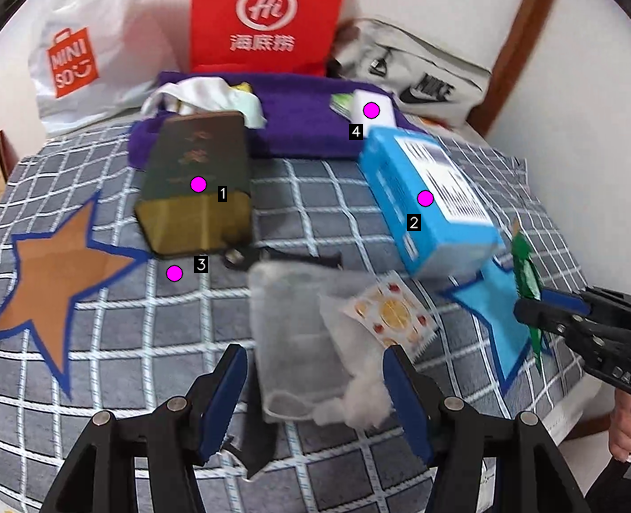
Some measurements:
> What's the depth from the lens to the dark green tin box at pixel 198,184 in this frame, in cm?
15.4cm
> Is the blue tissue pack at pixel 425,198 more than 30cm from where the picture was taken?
No
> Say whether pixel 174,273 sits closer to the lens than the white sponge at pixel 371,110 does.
Yes
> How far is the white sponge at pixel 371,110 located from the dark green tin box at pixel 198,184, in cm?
24.8cm
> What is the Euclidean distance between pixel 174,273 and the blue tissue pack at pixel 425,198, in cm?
20.1cm
